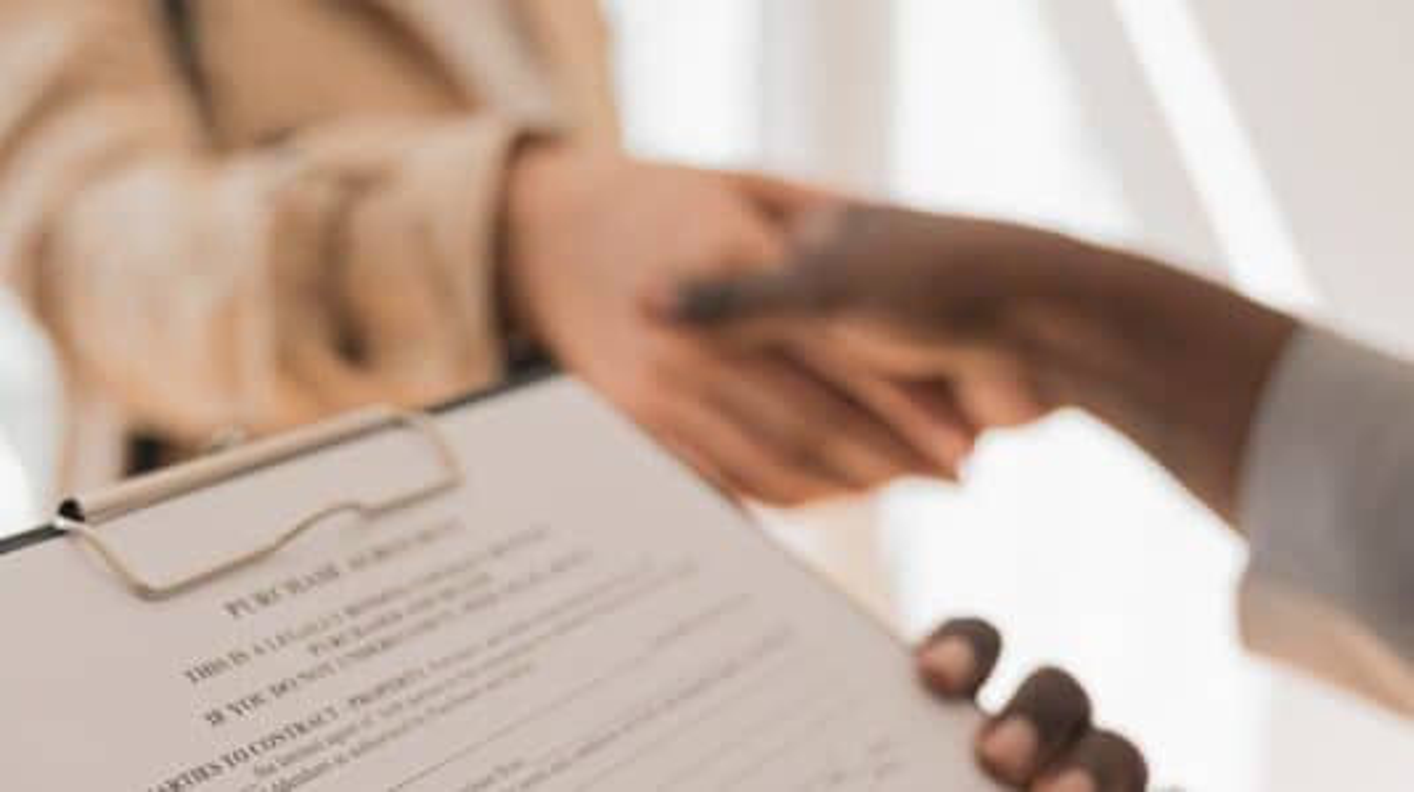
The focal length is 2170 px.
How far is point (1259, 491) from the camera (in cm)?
67.2
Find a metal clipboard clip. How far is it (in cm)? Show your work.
Location: (250, 462)
Edges: (59, 531), (446, 441)
Size in the image = sqrt((446 - 59)^2 + (531 - 441)^2) = 397 px
Physical size: about 11.0 cm
Depth = focal length * physical size / size in the image = 2170 * 11.0 / 397 = 60.1 cm
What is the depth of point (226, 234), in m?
0.89
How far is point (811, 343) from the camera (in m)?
0.77
